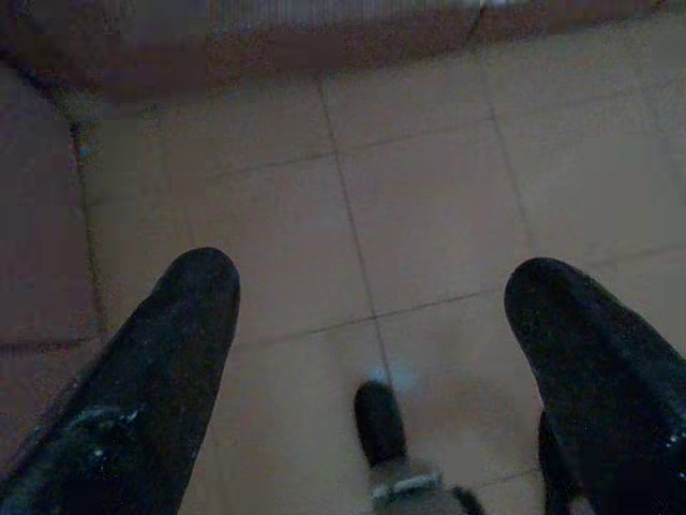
Operator: Need depth of the spot at x=378, y=394 from the camera.
Robot: 25.5 inches
Operator: I need to know: is the spot at x=65, y=341 over 18 inches from the camera? (Y/N)
Robot: Y
Operator: What's the 3D distance the spot at x=65, y=341 to the spot at x=629, y=325?
Robot: 25.9 inches
Operator: I'm trying to tell which is farther from the camera, the spot at x=319, y=464 or the spot at x=640, y=319.
Robot: the spot at x=319, y=464
Operator: What distance is the spot at x=629, y=325 from the camera at?
Robot: 2.8 inches
Operator: Depth reading at the spot at x=58, y=52?
Robot: 22.3 inches
Operator: distance from the spot at x=58, y=52 to the spot at x=319, y=464?
Robot: 27.1 inches
Operator: the spot at x=118, y=52 further than 15 inches from cam
(Y/N)
Robot: Y
